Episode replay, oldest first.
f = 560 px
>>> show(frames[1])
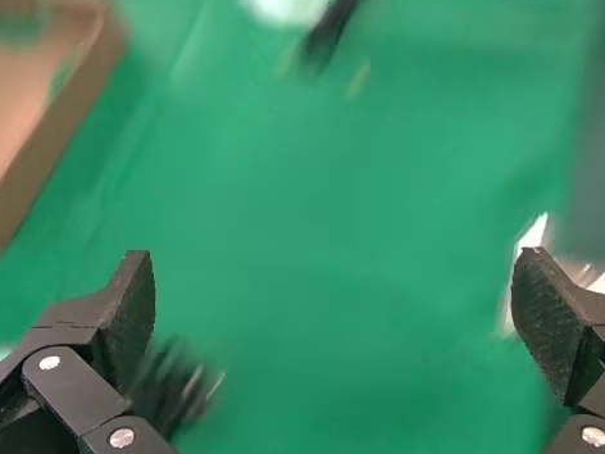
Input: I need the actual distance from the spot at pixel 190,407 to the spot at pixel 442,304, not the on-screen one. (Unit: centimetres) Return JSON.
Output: {"estimate_cm": 18.2}
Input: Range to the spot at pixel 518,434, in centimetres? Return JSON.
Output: {"estimate_cm": 34.4}
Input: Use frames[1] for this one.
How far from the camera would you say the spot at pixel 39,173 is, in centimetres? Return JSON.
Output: {"estimate_cm": 44.0}
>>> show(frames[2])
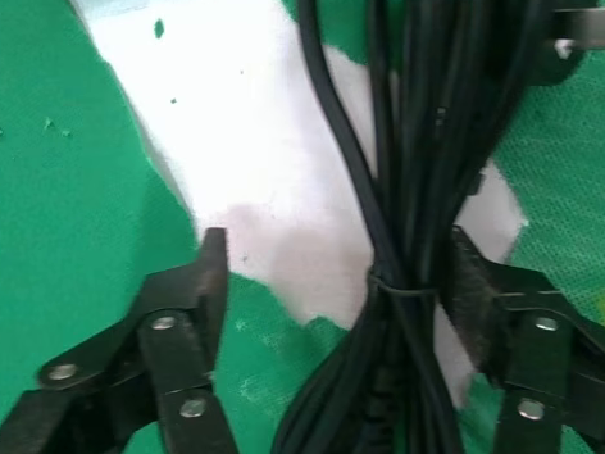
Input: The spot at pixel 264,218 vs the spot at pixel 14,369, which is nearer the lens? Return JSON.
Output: {"estimate": "spot at pixel 264,218"}
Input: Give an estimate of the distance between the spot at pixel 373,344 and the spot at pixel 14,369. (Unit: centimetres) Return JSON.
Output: {"estimate_cm": 14.9}
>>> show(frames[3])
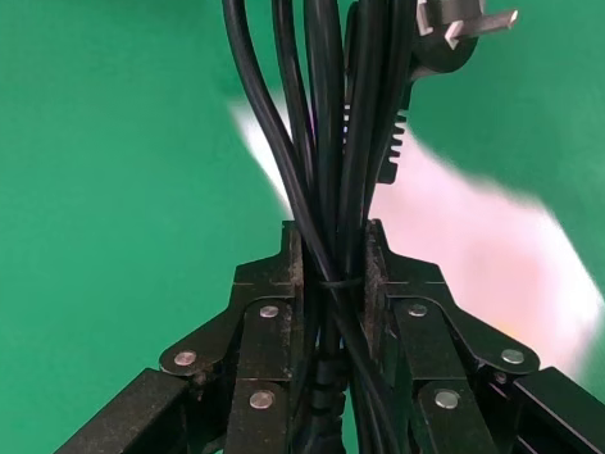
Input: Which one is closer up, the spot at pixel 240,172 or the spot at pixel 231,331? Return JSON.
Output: {"estimate": "spot at pixel 231,331"}
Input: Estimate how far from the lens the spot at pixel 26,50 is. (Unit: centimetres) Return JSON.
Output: {"estimate_cm": 29.2}
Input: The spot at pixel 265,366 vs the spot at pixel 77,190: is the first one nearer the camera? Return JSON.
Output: {"estimate": true}
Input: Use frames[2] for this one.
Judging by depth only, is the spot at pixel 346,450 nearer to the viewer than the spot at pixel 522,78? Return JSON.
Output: {"estimate": false}
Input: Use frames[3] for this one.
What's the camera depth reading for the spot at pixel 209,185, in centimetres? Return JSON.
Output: {"estimate_cm": 26.3}
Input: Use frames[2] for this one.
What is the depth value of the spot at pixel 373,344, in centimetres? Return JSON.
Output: {"estimate_cm": 16.1}
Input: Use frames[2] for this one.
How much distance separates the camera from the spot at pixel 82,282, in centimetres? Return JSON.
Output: {"estimate_cm": 20.8}
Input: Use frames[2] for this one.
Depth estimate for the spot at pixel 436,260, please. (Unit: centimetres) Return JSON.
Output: {"estimate_cm": 15.7}
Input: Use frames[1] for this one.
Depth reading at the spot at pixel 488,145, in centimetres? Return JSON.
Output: {"estimate_cm": 42.6}
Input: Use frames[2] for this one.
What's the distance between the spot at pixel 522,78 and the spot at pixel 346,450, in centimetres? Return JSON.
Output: {"estimate_cm": 11.5}
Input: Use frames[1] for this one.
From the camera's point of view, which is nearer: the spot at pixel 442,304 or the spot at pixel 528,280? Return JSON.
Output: {"estimate": "spot at pixel 528,280"}
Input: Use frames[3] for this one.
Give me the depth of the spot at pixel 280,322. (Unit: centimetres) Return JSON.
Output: {"estimate_cm": 11.7}
